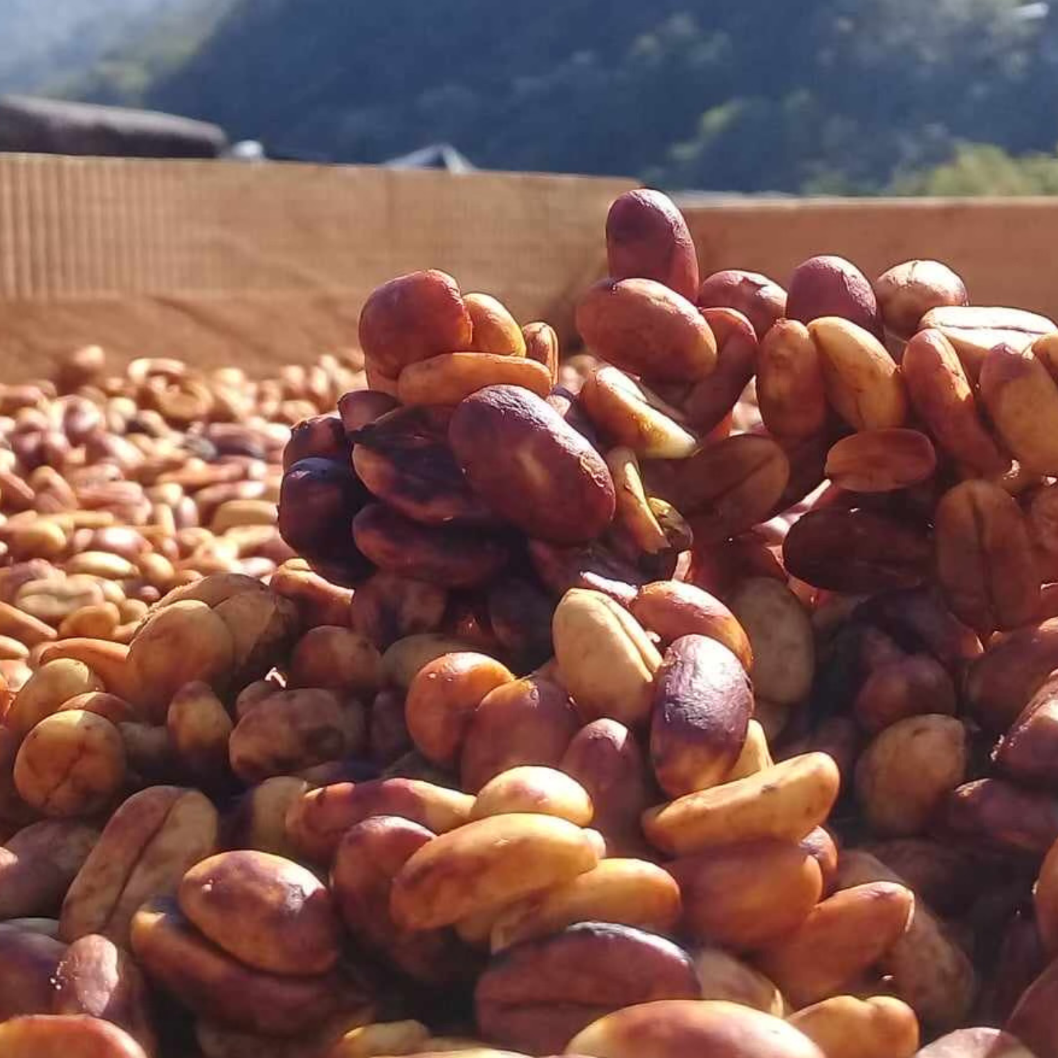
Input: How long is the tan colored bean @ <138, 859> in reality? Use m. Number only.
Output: 0.011
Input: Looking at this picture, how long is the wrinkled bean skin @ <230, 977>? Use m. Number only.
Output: 0.012
